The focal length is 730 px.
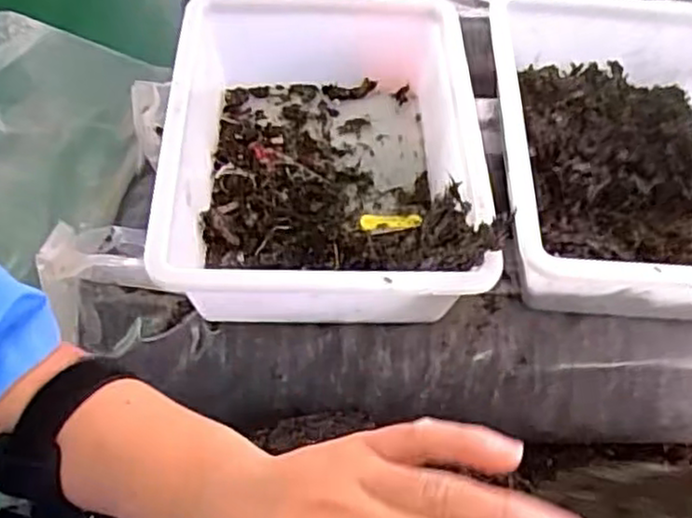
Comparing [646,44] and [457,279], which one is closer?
[457,279]

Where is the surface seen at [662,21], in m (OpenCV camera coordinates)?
(0.342, -0.257, 0.769)

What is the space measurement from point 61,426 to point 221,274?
23.1cm

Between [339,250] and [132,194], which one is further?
[132,194]

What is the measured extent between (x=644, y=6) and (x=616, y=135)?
5.63 inches

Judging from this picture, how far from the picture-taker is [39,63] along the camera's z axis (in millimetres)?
1197

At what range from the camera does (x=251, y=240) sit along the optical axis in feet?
2.227

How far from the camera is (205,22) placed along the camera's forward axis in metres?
0.743

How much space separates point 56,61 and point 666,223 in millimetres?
973

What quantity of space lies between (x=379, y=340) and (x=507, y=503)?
0.427 metres

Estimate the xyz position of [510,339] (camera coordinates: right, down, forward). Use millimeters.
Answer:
(150, 73, 662)

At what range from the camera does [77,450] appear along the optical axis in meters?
0.326

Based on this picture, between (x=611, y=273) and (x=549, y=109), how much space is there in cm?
25.6

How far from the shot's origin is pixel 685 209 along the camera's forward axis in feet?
2.414

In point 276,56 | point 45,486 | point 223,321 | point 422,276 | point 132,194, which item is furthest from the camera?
point 132,194

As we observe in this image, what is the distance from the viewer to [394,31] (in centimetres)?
75.0

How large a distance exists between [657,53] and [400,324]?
435 mm

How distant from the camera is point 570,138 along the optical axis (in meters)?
0.757

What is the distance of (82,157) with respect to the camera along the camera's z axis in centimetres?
126.4

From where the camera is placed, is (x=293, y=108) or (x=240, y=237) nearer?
(x=240, y=237)

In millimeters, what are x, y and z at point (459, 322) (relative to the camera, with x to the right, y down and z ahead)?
(104, 58, 667)

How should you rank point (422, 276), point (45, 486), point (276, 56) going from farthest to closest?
point (276, 56), point (422, 276), point (45, 486)

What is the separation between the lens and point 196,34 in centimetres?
74.0
